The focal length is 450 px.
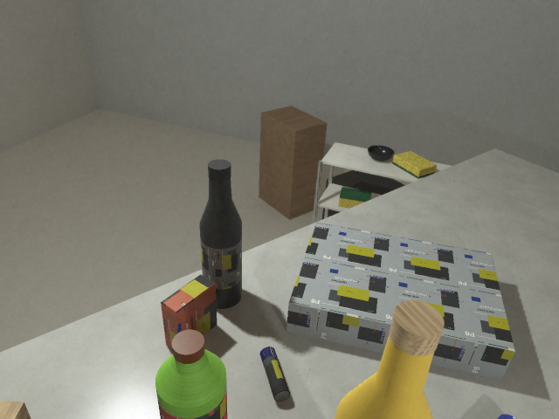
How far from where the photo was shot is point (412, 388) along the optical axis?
287 millimetres

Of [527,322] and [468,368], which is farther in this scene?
[527,322]

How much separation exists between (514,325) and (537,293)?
103 mm

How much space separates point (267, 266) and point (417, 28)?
233.2cm

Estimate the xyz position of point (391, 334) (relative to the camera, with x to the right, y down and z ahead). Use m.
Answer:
(0.070, 0.078, 0.279)

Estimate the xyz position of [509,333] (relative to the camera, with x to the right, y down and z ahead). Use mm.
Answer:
(304, 164, 594)

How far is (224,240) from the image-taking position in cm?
61.8

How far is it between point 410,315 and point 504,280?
590mm

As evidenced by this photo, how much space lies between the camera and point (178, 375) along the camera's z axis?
420 millimetres

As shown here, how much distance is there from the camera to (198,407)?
16.57 inches

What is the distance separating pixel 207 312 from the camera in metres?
0.626

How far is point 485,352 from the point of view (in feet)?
1.910

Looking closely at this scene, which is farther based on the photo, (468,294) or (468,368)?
(468,294)

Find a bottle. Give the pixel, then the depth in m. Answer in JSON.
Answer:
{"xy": [191, 381], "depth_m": 0.419}

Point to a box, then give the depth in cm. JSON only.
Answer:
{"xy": [389, 273], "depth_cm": 68.6}

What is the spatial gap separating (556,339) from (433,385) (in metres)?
0.227

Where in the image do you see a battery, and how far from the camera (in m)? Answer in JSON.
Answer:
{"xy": [274, 374], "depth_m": 0.567}

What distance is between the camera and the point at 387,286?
0.660 metres

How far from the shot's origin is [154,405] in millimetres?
545
